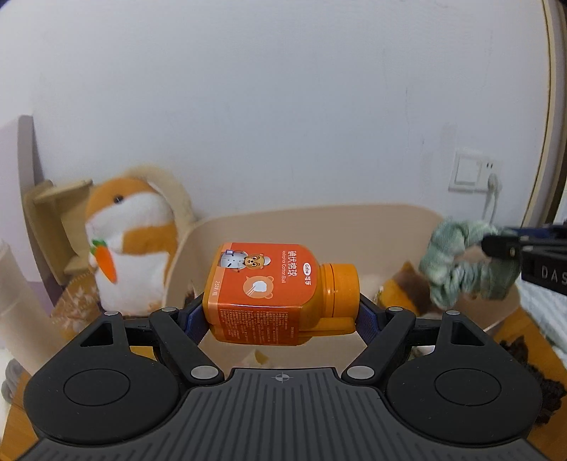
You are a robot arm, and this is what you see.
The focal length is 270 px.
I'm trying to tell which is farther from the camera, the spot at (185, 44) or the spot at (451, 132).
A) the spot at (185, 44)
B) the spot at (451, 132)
B)
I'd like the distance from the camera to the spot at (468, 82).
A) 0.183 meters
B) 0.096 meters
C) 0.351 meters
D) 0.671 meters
C)
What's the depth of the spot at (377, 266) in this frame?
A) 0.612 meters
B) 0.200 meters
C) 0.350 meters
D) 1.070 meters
C)
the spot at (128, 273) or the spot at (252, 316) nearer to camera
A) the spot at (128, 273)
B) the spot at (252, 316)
B)
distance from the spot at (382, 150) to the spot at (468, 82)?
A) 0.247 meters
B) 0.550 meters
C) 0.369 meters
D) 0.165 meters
A)
